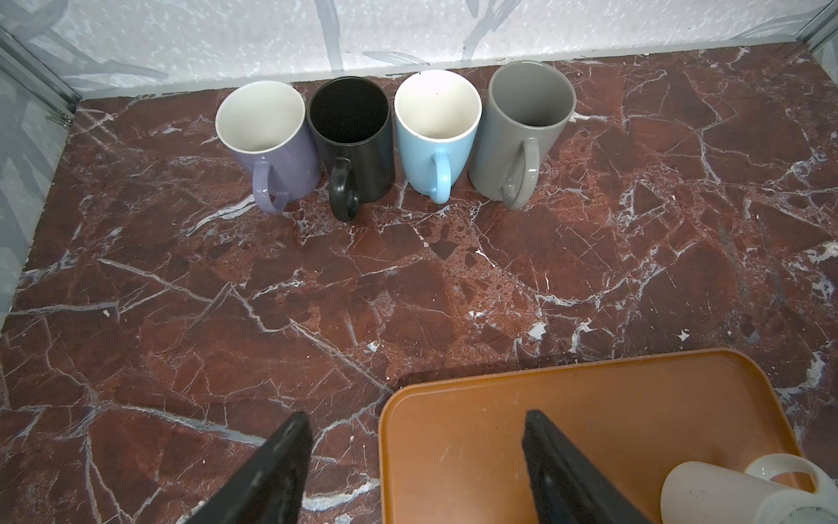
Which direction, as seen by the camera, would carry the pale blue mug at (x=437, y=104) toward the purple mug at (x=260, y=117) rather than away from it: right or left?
Left
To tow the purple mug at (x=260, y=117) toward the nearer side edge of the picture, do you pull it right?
No
